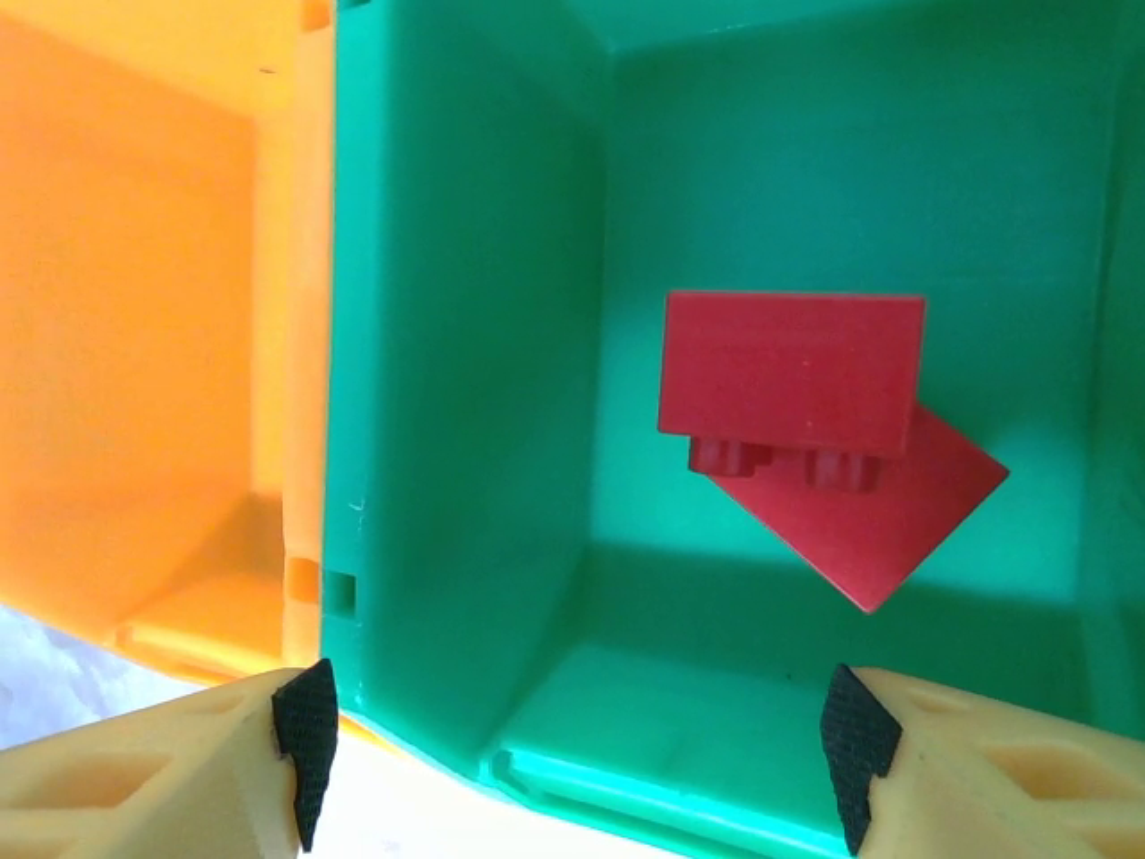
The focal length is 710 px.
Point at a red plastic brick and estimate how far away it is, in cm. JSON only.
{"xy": [764, 367], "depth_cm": 10.5}
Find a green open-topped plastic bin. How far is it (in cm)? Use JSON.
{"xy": [559, 616], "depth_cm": 16.6}
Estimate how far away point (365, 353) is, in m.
0.103
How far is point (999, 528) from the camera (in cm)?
13.5
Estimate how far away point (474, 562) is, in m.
0.132
